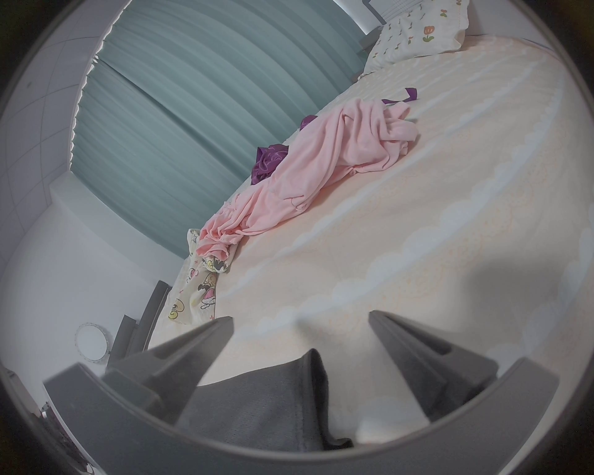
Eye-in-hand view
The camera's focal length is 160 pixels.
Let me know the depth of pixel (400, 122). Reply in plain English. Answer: Around 0.123 m.
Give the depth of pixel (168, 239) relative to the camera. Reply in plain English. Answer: Depth: 1.888 m.
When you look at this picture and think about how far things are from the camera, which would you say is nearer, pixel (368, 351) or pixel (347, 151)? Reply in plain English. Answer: Pixel (368, 351) is nearer the lens.
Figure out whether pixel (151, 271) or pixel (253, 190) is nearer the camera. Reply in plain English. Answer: Pixel (253, 190) is nearer the lens.
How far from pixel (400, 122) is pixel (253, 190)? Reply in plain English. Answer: About 0.252 m, straight-line.
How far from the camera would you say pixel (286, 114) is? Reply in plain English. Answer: 1.084 m or so.
